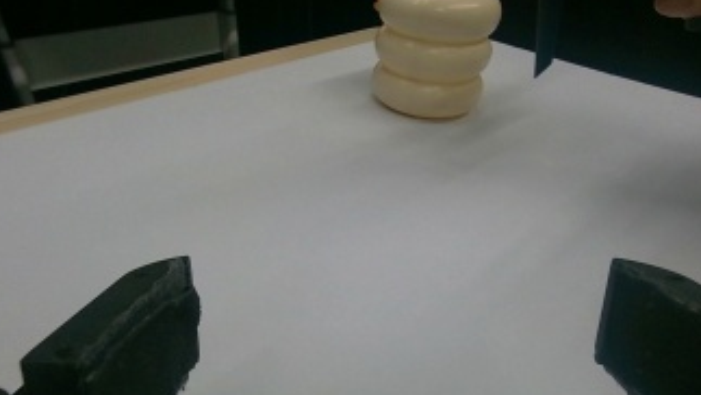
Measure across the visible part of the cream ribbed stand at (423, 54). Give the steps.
True size ≈ 9.3 cm
Endpoints: (378, 54), (489, 54)
Apparent size = 489 − 378 = 111 px
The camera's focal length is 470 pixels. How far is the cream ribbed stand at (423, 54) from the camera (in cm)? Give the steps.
Distance from the camera = focal length × true size / apparent size = 470 × 9.3 / 111 = 39.4 cm
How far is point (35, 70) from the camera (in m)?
1.450
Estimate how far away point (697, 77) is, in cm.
54.3
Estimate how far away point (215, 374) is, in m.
0.205
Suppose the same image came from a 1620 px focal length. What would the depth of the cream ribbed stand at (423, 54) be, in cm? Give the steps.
Distance from the camera = focal length × true size / apparent size = 1620 × 9.3 / 111 = 135.7 cm
